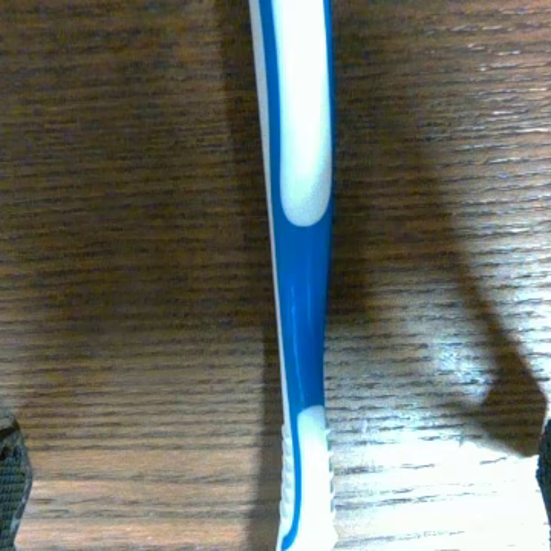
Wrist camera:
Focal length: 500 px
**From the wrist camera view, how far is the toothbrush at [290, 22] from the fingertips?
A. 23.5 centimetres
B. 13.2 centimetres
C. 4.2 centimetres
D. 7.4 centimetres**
D

